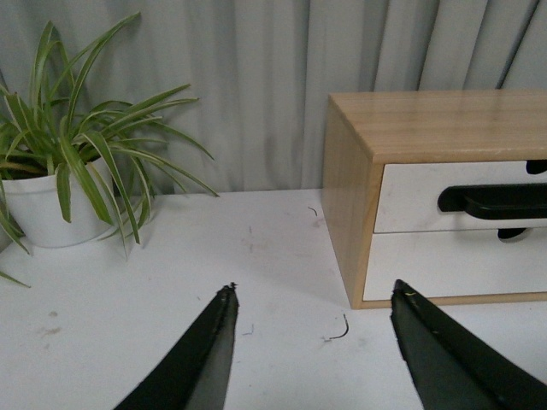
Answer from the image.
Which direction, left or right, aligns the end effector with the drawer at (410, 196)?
right

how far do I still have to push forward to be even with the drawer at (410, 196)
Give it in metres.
roughly 0.217 m

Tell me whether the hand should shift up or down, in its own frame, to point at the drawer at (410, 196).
down

